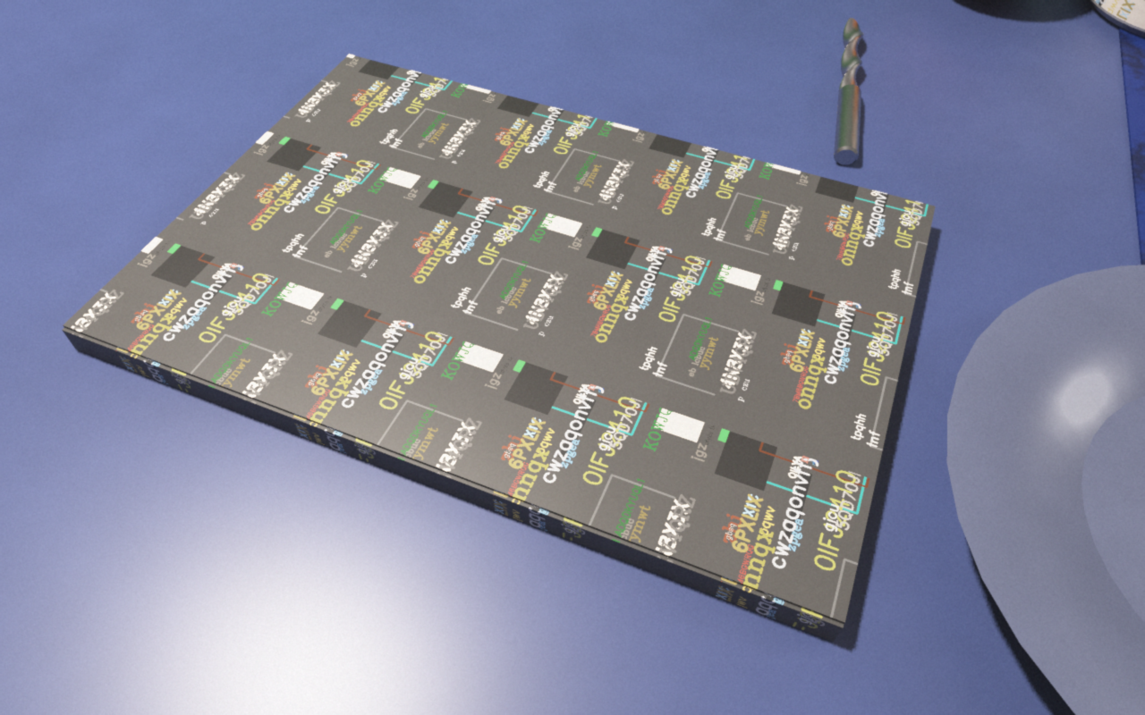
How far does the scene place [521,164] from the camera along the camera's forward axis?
29.9 centimetres

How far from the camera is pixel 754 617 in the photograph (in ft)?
0.678

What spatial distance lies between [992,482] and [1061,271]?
108mm

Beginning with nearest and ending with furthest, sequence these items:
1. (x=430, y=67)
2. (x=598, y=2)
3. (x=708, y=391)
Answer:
(x=708, y=391) < (x=430, y=67) < (x=598, y=2)

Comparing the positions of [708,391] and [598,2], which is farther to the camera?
[598,2]

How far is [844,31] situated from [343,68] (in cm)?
21.3

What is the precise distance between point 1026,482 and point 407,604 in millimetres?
161

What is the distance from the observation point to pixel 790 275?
0.873 ft

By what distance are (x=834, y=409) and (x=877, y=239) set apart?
0.074m

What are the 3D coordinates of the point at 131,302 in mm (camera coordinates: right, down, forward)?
(-134, -17, 255)

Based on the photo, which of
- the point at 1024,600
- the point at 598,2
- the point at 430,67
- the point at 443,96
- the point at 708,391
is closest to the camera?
the point at 1024,600

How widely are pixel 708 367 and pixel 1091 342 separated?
11.3 centimetres

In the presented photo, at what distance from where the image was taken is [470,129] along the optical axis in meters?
0.311

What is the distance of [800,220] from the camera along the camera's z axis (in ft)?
0.926

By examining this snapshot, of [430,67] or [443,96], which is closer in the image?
[443,96]

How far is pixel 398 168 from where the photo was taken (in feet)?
0.972

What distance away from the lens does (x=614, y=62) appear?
357 mm

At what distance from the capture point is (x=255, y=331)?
249 millimetres

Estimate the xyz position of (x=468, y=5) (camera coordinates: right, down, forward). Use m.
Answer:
(-0.048, -0.161, 0.385)

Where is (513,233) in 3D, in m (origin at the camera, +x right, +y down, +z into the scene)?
(-0.019, -0.041, 0.276)

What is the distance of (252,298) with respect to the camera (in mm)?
257

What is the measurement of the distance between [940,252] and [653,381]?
0.398 ft

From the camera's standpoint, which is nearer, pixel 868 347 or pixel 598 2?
pixel 868 347
